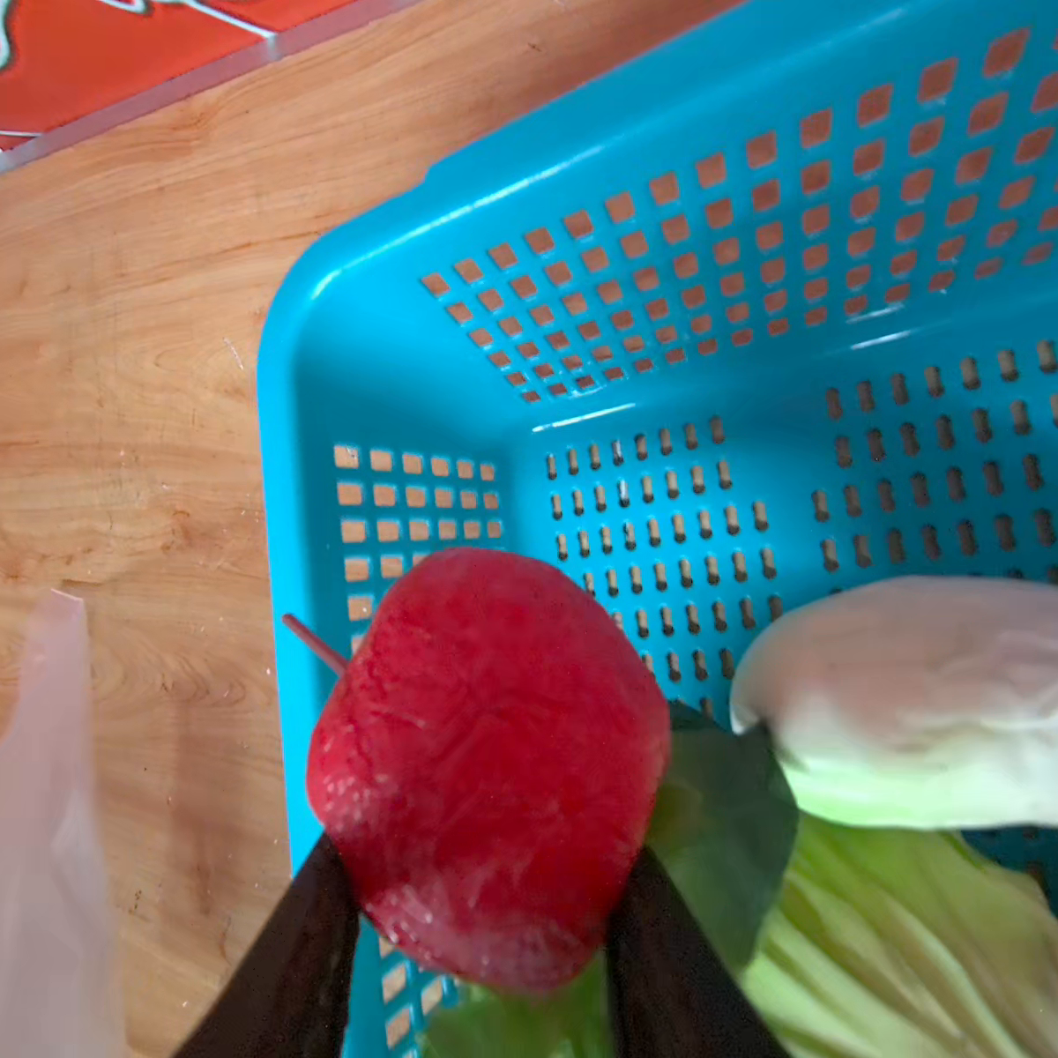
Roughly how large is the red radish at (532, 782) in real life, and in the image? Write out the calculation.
Physical size ≈ 4.3 cm
Edge pixels: (330, 700), (645, 829)
Apparent size = √((645 − 330)² + (829 − 700)²) = 340 px
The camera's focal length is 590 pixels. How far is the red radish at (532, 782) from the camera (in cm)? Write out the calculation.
Depth = focal length × physical size / apparent size = 590 × 4.3 / 340 = 7.5 cm
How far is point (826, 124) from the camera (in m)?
0.126
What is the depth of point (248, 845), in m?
0.310
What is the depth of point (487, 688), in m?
0.074
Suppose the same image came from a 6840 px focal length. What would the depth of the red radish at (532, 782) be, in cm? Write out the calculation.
Depth = focal length × physical size / apparent size = 6840 × 4.3 / 340 = 86.5 cm
